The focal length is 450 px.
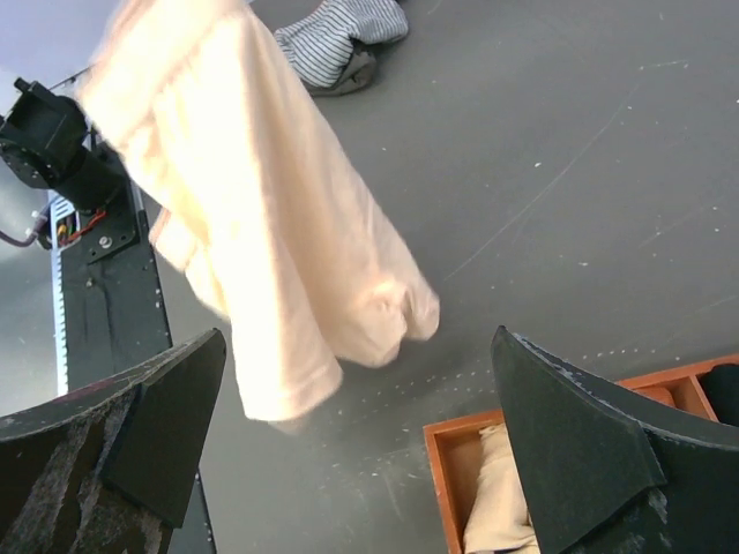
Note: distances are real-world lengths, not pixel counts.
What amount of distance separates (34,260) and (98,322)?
6.58 inches

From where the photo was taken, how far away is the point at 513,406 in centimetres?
13.0

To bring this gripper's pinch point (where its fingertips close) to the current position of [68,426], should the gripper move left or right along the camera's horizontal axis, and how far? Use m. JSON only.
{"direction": "left", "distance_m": 0.046}

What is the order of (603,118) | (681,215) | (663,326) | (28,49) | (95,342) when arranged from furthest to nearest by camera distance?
(28,49) → (95,342) → (603,118) → (681,215) → (663,326)

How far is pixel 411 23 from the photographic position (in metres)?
0.575

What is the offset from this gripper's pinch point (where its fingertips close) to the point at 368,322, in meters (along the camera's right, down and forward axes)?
(0.003, 0.006, 0.133)

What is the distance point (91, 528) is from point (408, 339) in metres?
0.324

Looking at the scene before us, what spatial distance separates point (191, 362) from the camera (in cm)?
12.0

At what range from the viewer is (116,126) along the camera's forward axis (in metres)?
0.220

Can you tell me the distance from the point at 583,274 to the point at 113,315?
0.470 m

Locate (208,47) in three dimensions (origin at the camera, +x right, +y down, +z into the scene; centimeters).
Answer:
(-6.9, -9.9, 19.1)

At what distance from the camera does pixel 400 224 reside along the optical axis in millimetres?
445

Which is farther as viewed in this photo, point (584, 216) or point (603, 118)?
point (603, 118)

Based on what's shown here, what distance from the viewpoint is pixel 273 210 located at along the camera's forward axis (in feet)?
0.698

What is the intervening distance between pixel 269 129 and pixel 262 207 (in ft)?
0.117

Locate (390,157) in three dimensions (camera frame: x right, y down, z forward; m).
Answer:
(0.023, -0.132, 0.485)

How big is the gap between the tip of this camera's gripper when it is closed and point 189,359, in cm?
5.3

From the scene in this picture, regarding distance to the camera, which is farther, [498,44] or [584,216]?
[498,44]

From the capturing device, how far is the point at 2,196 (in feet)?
2.116

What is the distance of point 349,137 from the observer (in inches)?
20.26

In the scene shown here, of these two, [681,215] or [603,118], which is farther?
[603,118]

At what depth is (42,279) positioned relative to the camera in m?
0.543

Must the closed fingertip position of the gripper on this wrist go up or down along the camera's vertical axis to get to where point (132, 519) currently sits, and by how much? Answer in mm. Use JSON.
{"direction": "down", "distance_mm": 28}

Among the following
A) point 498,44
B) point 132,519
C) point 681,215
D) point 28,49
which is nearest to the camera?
point 132,519

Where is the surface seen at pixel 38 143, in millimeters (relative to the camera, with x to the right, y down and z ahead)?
(-335, -139, 453)

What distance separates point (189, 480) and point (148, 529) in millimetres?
23

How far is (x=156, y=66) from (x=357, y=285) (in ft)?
0.494
